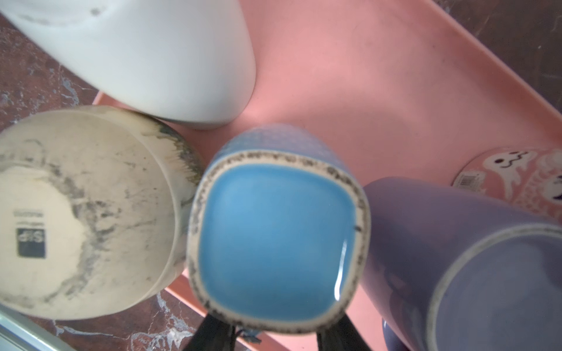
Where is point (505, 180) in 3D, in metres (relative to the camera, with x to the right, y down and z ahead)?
(0.145, 0.002, 0.123)

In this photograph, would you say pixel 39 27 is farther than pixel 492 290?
No

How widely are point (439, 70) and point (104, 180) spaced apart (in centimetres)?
21.4

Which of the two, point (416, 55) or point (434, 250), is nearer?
point (434, 250)

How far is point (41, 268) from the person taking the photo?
7.2cm

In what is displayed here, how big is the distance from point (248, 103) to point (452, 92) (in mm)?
155

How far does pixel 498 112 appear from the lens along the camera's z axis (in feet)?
0.491

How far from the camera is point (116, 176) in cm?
7.5

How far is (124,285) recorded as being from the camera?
0.263ft

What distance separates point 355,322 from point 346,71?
7.61 inches

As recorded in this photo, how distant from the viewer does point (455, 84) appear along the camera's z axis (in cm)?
14.8

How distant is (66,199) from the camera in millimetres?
69

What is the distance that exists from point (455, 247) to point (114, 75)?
0.450ft

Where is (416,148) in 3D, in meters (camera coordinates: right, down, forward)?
(0.110, -0.020, 0.154)

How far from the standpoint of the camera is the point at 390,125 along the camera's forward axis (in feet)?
0.499

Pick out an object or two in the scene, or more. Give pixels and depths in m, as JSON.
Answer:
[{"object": "purple mug", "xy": [456, 259], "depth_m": 0.074}]

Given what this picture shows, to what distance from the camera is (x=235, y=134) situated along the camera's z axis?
0.154 metres

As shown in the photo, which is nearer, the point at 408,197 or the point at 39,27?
the point at 39,27
